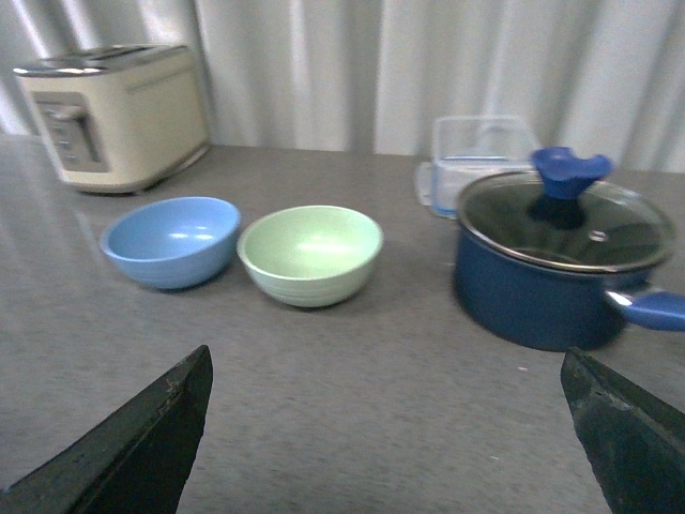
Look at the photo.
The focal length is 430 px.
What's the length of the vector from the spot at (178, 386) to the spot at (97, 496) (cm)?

2.4 cm

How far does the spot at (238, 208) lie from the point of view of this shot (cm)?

58.4 cm

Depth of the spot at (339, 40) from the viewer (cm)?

66.0 cm

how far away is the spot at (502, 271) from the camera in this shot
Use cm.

32.1 cm

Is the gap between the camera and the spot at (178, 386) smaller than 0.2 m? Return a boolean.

true

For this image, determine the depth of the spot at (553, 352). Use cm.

34.3 cm

